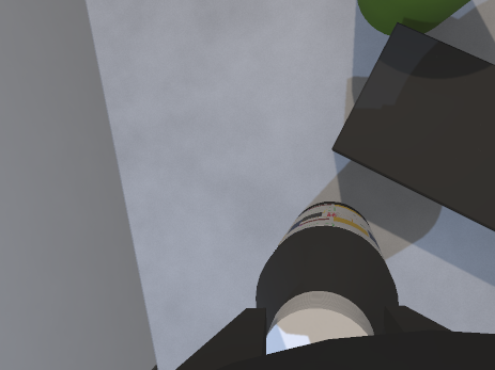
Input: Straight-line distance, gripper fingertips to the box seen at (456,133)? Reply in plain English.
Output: My estimate: 112 mm.
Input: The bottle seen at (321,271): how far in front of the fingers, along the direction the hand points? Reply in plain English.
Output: About 28 mm.
